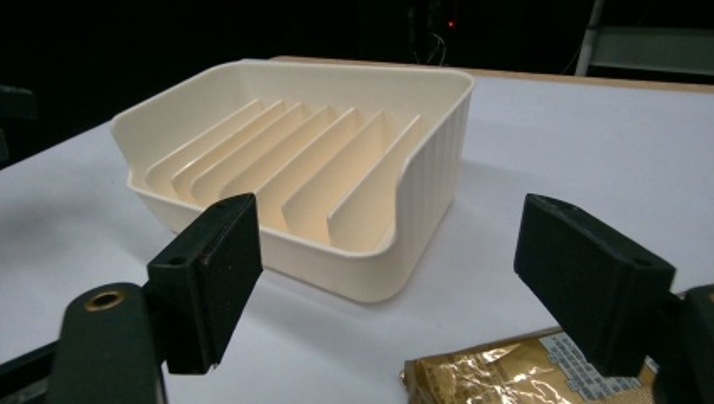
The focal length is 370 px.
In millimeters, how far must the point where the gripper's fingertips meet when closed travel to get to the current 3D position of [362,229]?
98

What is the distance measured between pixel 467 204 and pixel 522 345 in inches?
5.09

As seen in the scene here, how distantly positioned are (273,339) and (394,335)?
0.069 m

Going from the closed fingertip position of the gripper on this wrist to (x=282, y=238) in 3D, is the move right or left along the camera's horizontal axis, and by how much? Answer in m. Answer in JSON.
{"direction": "left", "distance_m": 0.048}

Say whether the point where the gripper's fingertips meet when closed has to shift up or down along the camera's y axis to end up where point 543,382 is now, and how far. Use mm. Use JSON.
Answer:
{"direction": "down", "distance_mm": 67}

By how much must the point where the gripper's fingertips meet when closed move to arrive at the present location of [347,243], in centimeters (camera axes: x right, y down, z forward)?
(-1.3, 1.6, 8.5)

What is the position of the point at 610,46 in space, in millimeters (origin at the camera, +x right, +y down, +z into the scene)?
(981, -601, 1402)

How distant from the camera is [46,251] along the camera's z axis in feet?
0.988

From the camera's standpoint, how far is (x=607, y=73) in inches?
57.63

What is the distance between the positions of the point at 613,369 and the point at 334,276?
0.143 metres

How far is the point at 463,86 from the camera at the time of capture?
0.232 meters

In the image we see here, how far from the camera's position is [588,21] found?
1.390m

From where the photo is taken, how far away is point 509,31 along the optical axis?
1540 mm

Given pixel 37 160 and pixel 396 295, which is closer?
pixel 396 295

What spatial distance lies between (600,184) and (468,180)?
9.5cm

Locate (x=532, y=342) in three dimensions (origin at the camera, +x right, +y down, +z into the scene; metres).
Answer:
(0.079, 0.063, 0.163)

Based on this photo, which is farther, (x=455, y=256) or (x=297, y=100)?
(x=297, y=100)

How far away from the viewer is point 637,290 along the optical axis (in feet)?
0.210

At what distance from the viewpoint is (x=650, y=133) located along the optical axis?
0.317 meters

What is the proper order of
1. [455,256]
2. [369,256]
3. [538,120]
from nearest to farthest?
[369,256] < [455,256] < [538,120]

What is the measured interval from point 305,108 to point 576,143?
23.8 centimetres

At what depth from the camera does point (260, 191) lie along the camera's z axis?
21.5 centimetres

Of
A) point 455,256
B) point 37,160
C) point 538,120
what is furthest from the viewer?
point 37,160

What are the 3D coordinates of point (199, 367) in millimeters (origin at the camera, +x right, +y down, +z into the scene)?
(-30, 32, 69)

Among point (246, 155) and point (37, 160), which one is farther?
point (37, 160)

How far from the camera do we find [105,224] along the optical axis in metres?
0.320

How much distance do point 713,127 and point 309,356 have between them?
381mm
